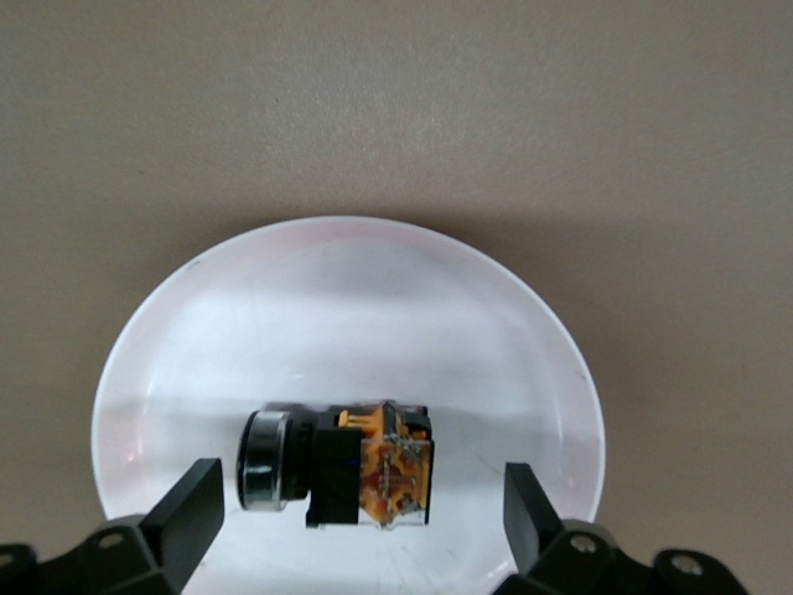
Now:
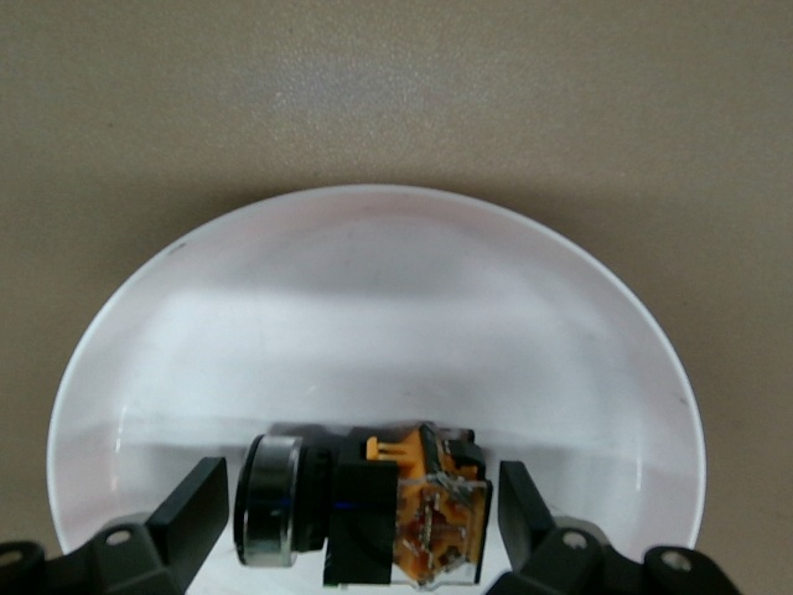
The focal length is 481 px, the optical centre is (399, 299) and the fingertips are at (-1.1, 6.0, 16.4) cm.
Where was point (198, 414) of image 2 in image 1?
[208, 395]
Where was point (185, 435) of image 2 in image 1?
[197, 412]
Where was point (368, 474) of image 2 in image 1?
[339, 437]
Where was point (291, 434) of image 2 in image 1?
[280, 410]
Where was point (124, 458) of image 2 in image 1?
[149, 431]
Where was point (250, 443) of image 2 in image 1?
[248, 416]
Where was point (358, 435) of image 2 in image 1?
[334, 410]
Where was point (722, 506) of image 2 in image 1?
[627, 462]
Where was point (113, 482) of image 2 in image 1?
[141, 450]
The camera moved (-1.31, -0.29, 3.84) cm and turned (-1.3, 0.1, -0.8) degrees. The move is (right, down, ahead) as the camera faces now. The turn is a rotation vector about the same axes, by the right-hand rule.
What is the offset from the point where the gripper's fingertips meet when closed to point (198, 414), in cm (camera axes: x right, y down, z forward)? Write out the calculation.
In image 1: (208, 395)
Lens distortion: small
With the camera's turn undone = (208, 395) rotated by (1.3, -0.1, 0.8) degrees = (207, 381)
Shift in y = 381 - 414 = -33 px
Pixels from centre = 381 - 299 = 82 px
Depth = (focal length × move down - pixels from centre × move ahead) / shift = (481 × (-0.29) - 82 × 3.84) / (-33) = (-139.49 - 314.88) / (-33) = -454.37 / (-33) = 13.8 cm
Right of the camera = (x - centre x) × depth / focal length = (198 - 399) × 13.8 / 481 = -5.8 cm
Down from the camera = (y - centre y) × depth / focal length = (414 - 299) × 13.8 / 481 = 3.3 cm
Offset = (right, down, depth) - fingertips = (-5.8, 3.3, 13.8) - (-1.1, 6.0, 16.4) = (-4.7, -2.7, -2.6) cm
Between the fingers? no
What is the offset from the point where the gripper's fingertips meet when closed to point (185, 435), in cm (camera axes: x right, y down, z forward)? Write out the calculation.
In image 1: (197, 412)
Lens distortion: small
With the camera's turn undone = (197, 412) rotated by (1.3, -0.1, 0.8) degrees = (196, 398)
Shift in y = 398 - 435 = -37 px
Pixels from centre = 398 - 299 = 99 px
Depth = (focal length × move down - pixels from centre × move ahead) / shift = (481 × (-0.29) - 99 × 3.84) / (-37) = (-139.49 - 380.16) / (-37) = -519.65 / (-37) = 14.0 cm
Right of the camera = (x - centre x) × depth / focal length = (185 - 399) × 14.0 / 481 = -6.2 cm
Down from the camera = (y - centre y) × depth / focal length = (435 - 299) × 14.0 / 481 = 4.0 cm
Offset = (right, down, depth) - fingertips = (-6.2, 4.0, 14.0) - (-1.1, 6.0, 16.4) = (-5.1, -2.0, -2.4) cm
Between the fingers? no
